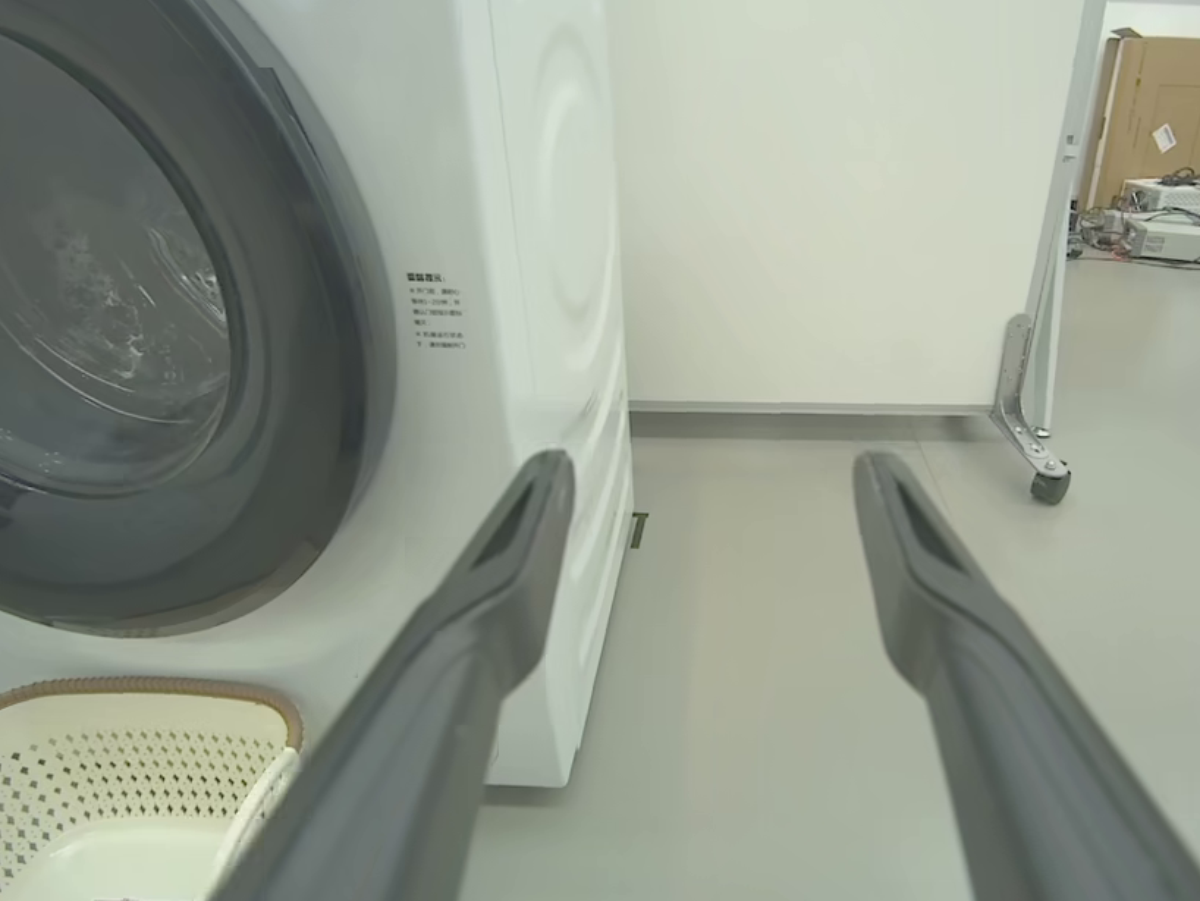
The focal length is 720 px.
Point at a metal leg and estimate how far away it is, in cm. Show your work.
Pixel: (1010, 417)
Edge pixels: (1004, 344), (1045, 502)
Apparent size = √((1045 - 1004)² + (502 - 344)²) = 163 px
Actual size ≈ 25.5 cm
Depth = focal length · actual size / apparent size = 720 · 25.5 / 163 = 112.6 cm
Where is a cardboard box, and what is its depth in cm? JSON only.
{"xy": [1165, 72], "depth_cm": 287.1}
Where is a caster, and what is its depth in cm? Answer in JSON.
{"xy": [1048, 486], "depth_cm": 103.8}
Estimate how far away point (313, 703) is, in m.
0.583
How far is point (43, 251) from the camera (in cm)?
43.5
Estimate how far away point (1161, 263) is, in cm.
235.4
